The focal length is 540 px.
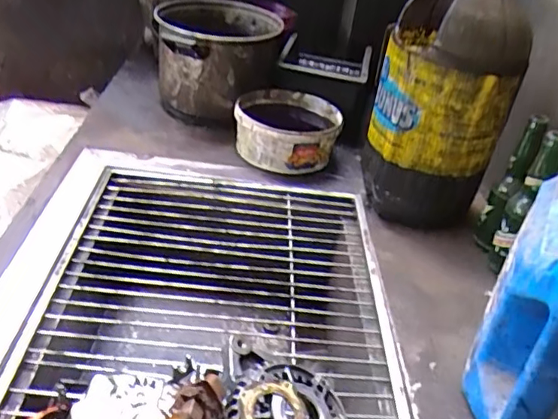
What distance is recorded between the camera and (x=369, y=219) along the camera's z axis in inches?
34.06

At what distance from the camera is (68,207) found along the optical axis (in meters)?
0.890

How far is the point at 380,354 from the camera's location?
0.658 m

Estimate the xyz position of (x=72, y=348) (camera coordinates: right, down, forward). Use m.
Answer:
(-0.230, 0.155, 0.599)

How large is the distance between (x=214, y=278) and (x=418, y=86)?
0.374 m

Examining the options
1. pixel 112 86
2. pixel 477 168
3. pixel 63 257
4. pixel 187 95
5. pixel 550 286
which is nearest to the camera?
pixel 550 286

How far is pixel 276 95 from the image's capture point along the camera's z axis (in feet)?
3.399

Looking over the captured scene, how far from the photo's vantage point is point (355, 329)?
2.225ft

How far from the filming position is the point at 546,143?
67.7 cm

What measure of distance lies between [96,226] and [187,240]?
0.132 meters

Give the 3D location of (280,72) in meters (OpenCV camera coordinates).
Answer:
(0.004, -0.264, 1.038)

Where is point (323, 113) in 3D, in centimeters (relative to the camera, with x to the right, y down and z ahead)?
(8.5, -18.2, 102.3)

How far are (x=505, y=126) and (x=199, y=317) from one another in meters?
0.487

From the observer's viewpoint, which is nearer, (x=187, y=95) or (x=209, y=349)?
(x=209, y=349)

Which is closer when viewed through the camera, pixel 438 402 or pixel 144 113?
pixel 438 402

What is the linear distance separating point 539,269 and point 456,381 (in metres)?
0.210

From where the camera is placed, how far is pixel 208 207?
84.3 centimetres

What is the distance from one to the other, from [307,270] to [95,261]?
288 mm

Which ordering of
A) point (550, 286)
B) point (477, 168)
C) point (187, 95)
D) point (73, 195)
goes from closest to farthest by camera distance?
point (550, 286) < point (477, 168) < point (73, 195) < point (187, 95)

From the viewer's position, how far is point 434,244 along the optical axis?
833mm

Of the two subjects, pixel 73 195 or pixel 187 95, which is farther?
pixel 187 95

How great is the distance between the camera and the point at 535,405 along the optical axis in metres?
0.480

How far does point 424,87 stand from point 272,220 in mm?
294
